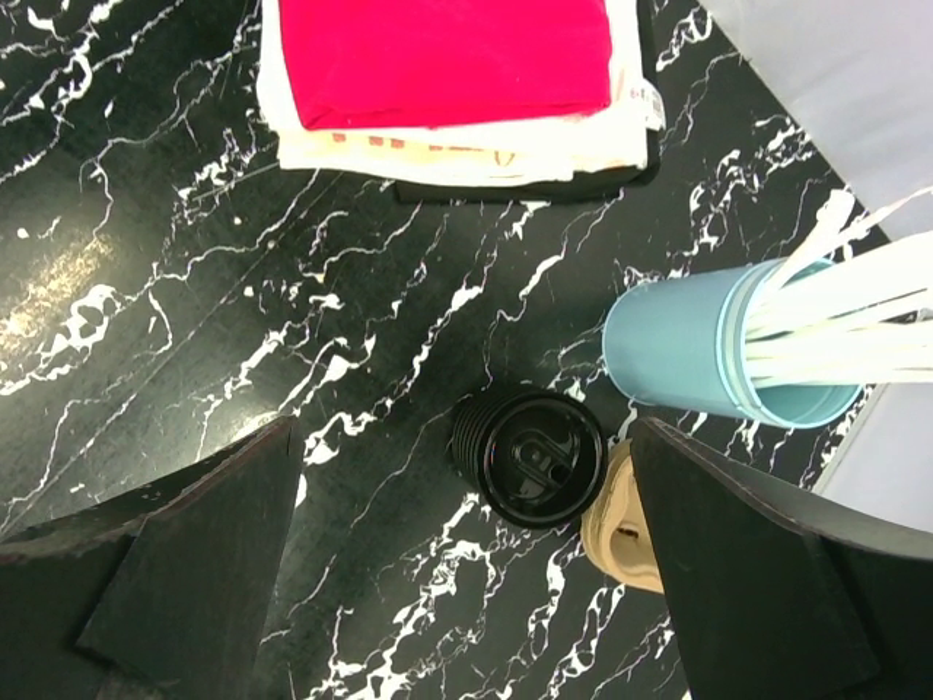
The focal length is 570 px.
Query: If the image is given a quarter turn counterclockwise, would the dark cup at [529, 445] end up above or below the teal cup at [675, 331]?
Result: Below.
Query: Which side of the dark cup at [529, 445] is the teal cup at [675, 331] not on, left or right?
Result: Left.
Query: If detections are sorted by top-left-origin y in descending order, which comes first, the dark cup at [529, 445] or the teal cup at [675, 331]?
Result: The dark cup.
